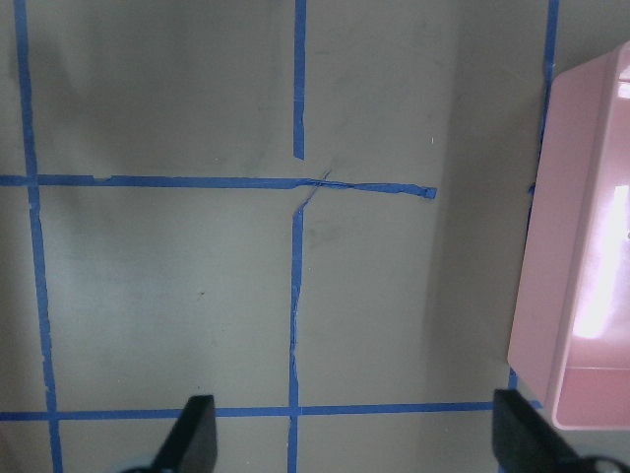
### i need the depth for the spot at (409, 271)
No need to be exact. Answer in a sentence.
The spot at (409, 271) sits about 46 centimetres away.

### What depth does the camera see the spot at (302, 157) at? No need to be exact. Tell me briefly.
Roughly 43 centimetres from the viewpoint.

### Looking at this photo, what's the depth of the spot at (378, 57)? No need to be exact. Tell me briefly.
Estimated at 42 centimetres.

